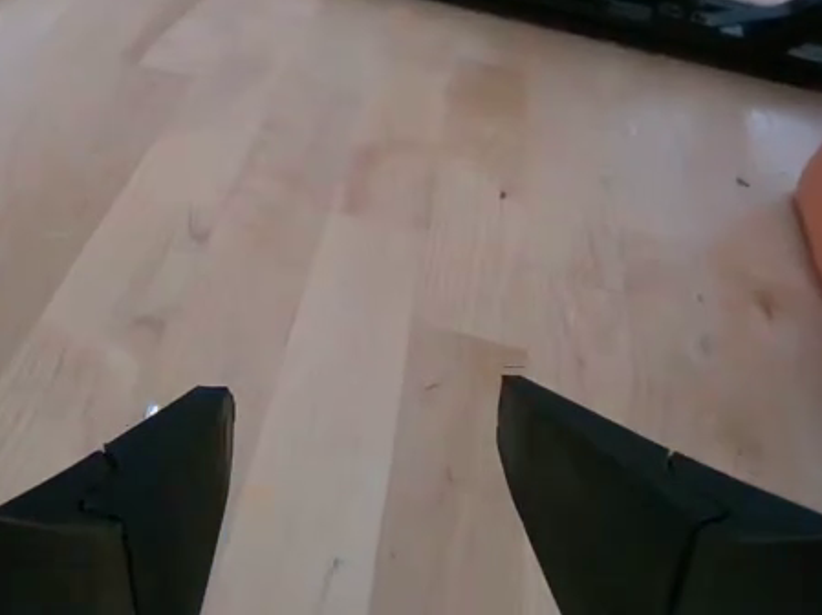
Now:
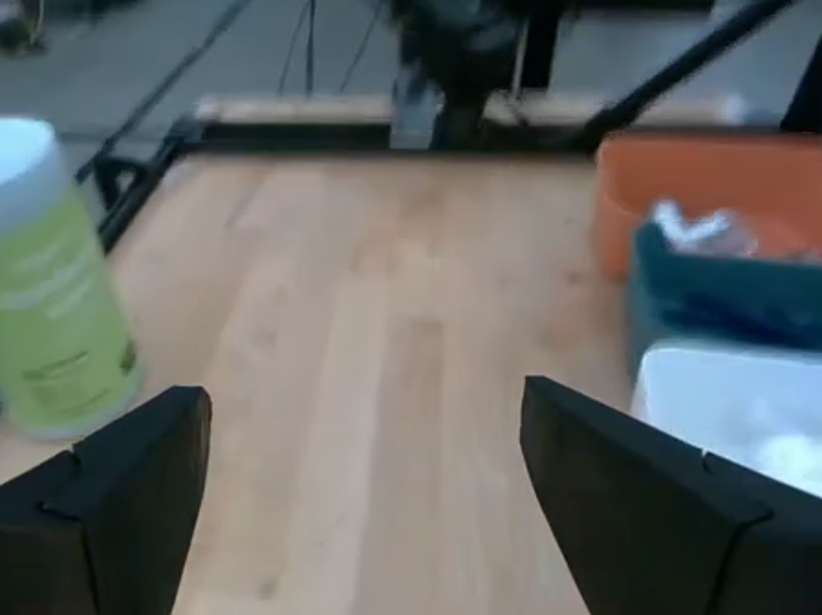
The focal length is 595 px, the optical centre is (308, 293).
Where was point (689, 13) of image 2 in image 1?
out of view
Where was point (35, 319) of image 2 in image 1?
out of view
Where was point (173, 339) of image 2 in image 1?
out of view
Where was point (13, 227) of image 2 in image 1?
out of view
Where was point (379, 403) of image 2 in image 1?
[377, 563]
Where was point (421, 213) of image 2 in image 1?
[488, 108]
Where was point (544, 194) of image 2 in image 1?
[697, 119]
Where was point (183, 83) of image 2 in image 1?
out of view
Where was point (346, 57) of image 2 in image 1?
out of view
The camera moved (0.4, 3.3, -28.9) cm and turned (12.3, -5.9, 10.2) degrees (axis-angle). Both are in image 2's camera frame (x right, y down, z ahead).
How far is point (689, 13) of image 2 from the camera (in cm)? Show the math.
In image 1: out of view, so can't triangulate
Depth ~ 95.9 cm
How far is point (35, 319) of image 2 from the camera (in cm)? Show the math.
In image 1: out of view, so can't triangulate
Depth ~ 37.4 cm
